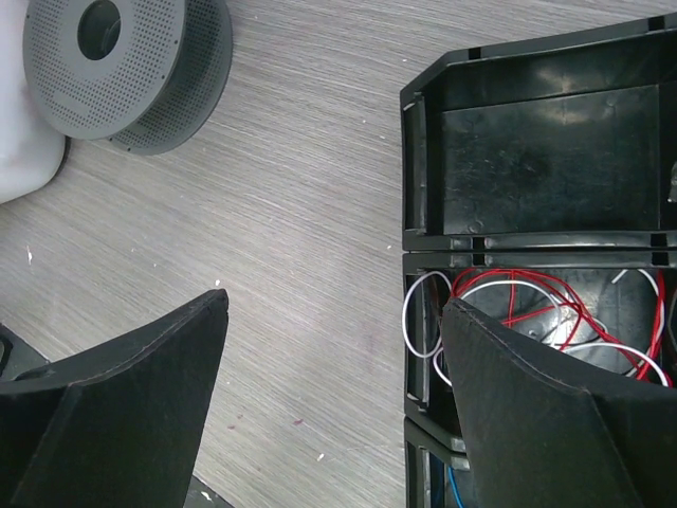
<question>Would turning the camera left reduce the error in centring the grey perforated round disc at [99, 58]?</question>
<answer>yes</answer>
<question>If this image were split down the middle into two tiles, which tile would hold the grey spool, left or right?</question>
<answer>left</answer>
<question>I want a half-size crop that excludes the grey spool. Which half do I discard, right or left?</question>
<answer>left</answer>
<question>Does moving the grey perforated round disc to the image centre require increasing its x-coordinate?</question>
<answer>yes</answer>
